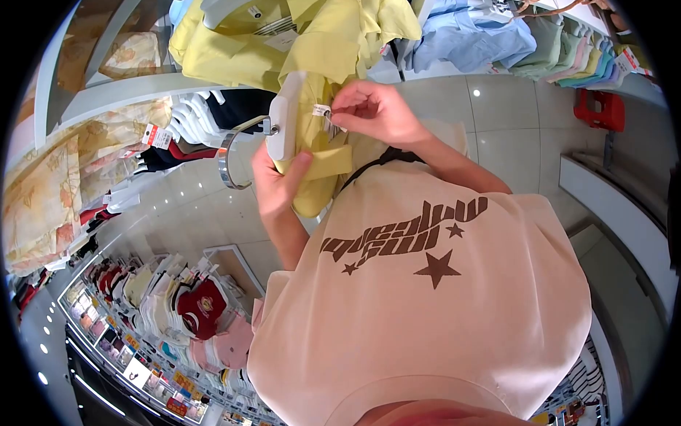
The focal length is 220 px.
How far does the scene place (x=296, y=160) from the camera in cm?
26.1

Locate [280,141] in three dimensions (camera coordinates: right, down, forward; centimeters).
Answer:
(-6.3, -7.5, 22.0)

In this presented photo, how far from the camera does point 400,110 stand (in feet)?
0.877

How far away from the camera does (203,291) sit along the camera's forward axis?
1529 millimetres

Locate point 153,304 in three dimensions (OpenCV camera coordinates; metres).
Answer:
(-1.512, 0.715, 1.211)

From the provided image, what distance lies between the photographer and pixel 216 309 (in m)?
1.596

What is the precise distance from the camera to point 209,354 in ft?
4.988

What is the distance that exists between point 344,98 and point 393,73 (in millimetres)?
1171

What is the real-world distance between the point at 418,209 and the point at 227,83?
1.898ft

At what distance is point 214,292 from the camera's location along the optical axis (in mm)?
1610

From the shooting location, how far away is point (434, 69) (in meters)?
1.083

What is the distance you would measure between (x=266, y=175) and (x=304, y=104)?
10.8 centimetres

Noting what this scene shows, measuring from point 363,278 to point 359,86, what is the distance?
0.806 ft

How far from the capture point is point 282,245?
0.387 metres

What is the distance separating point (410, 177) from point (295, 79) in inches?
8.78

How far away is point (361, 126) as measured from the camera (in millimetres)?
278

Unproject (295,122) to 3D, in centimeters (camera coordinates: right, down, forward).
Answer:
(-5.6, -11.2, 25.5)

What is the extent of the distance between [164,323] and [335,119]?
2014mm
